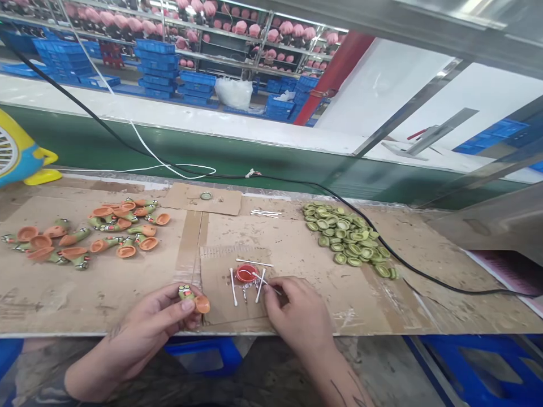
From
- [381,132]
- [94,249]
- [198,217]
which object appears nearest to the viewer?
[94,249]

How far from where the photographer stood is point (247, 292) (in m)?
0.318

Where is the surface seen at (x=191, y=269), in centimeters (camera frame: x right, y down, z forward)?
(-15.0, 16.7, 30.6)

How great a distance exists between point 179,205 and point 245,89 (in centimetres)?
344.1

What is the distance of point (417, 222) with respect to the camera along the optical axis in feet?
2.319

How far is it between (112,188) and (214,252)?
0.334m

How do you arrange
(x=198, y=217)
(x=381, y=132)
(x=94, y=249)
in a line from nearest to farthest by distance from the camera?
(x=94, y=249) → (x=198, y=217) → (x=381, y=132)

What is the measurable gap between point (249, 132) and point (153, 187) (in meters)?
0.650

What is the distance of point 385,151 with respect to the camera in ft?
3.953

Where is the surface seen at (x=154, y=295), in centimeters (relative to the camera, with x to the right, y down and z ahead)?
(-15.9, 16.9, 20.8)

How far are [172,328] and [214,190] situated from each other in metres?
0.371

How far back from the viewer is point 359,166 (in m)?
1.097

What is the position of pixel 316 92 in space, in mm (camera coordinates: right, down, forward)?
(341, -1224, 1625)

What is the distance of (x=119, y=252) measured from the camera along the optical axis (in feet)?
0.860

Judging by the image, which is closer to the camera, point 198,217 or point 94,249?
point 94,249

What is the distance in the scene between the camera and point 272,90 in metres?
4.594

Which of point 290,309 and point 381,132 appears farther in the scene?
point 381,132

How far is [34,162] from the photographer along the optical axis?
10.47 inches

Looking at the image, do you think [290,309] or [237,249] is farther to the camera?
[237,249]

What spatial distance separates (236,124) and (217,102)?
8.732 ft

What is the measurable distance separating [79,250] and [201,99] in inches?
137.02

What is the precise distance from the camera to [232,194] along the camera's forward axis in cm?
46.8

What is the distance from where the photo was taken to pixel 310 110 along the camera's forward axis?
1743 millimetres
